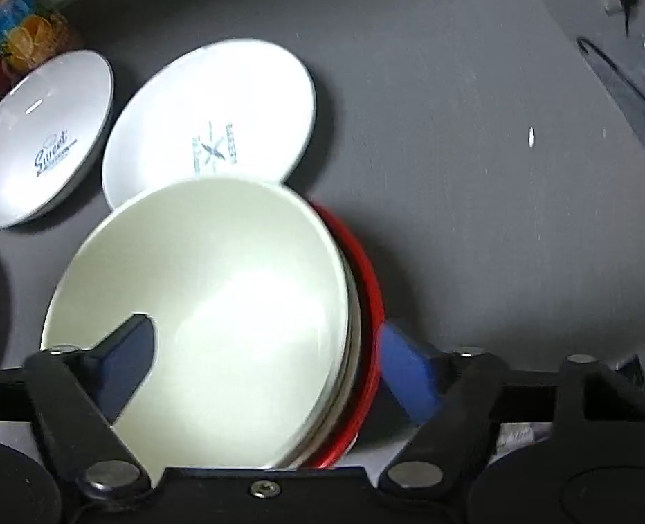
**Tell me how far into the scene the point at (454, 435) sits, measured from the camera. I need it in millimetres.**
About 70 millimetres from the camera.

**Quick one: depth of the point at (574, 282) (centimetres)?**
The depth is 25.2 centimetres.

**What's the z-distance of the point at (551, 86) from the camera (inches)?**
Maybe 11.6 inches.

